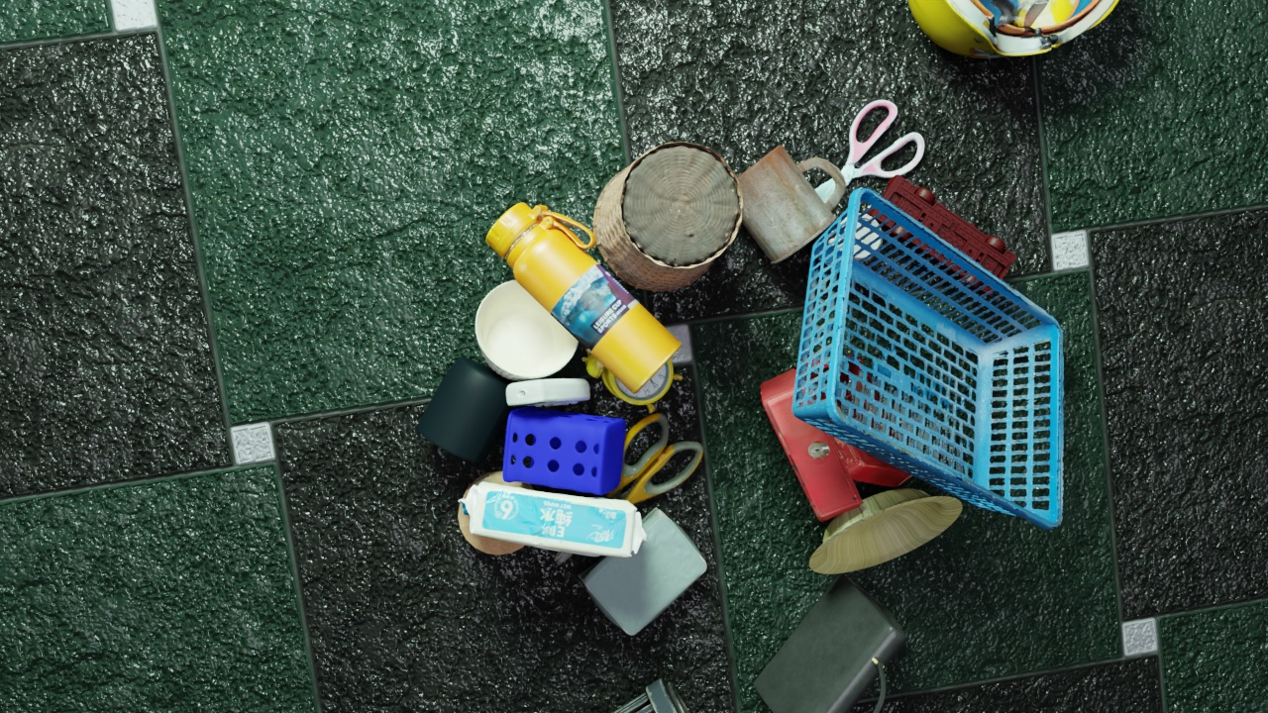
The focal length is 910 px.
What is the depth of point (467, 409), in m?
0.99
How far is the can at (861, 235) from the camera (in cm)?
103.4
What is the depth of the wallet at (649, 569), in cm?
107.2
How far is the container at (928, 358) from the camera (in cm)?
96.6
